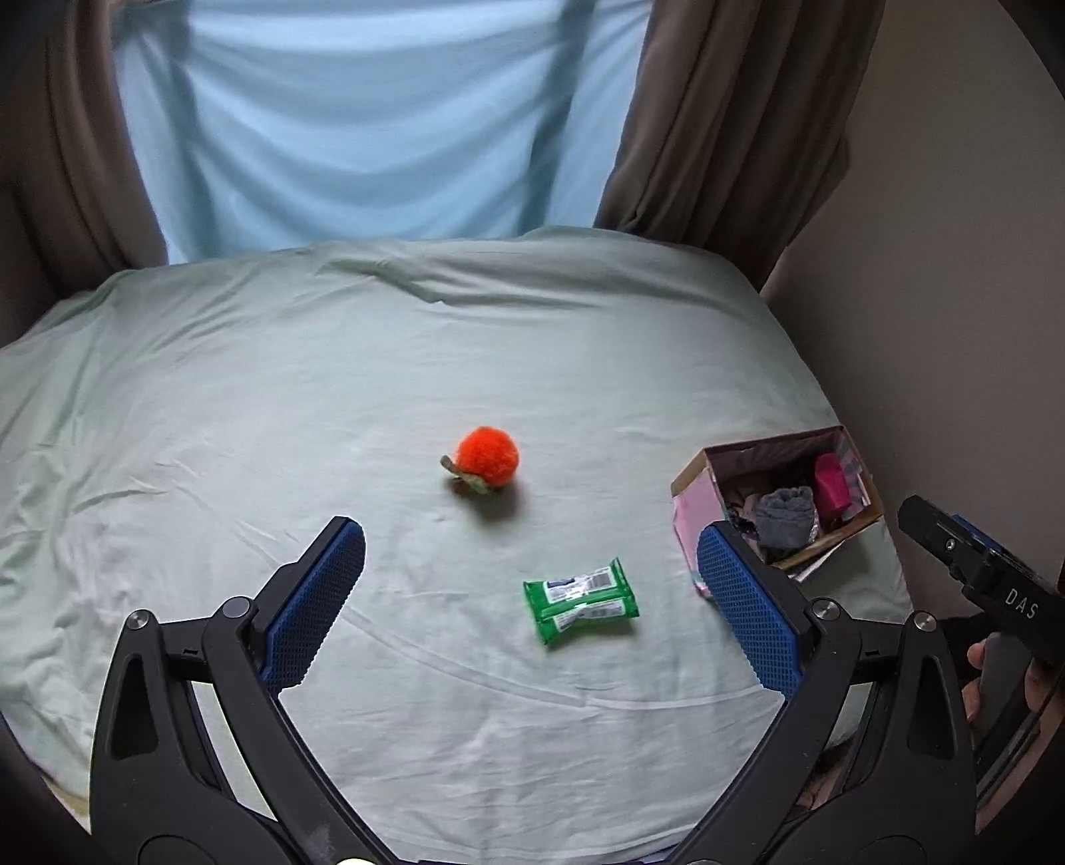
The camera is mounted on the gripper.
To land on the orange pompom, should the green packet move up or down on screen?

up

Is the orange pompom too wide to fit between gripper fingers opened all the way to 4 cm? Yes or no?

yes

